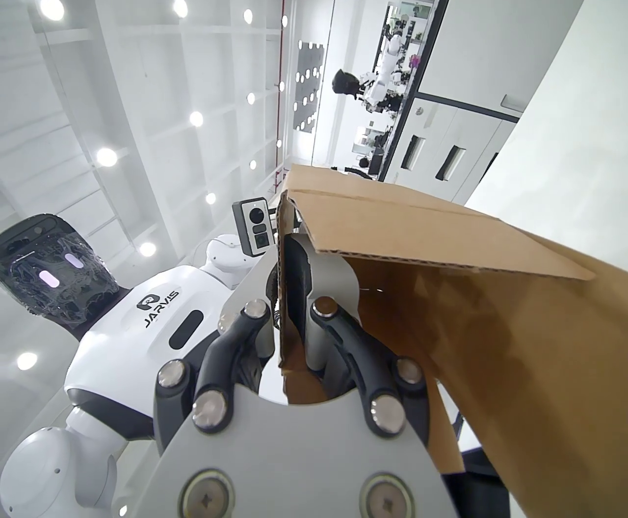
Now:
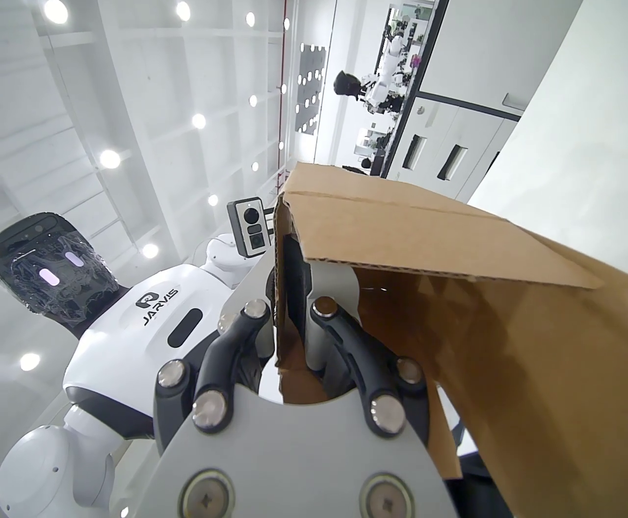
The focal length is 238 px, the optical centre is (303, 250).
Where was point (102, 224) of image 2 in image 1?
[99, 222]
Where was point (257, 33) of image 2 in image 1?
[255, 30]
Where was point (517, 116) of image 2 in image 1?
[515, 118]
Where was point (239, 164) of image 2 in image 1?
[237, 162]
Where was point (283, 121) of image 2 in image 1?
[281, 119]
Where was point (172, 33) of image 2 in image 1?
[170, 29]
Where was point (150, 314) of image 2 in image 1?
[151, 316]
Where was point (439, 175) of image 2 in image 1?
[438, 176]
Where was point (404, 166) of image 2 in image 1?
[403, 166]
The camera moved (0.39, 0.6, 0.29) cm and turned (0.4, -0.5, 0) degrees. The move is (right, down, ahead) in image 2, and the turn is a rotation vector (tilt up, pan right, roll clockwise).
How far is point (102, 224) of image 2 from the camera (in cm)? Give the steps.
In image 1: (99, 222)
Lens distortion: small
With the camera's turn undone = (99, 222) rotated by (-0.4, 0.5, 0) degrees = (103, 224)
Parallax in x = 103 − 102 = 1 px, too small to triangulate
Depth by eye ≈ 277.9 cm
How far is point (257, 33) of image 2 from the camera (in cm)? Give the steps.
In image 1: (255, 30)
Lens distortion: too large to triangulate
Depth by eye ≈ 462.8 cm
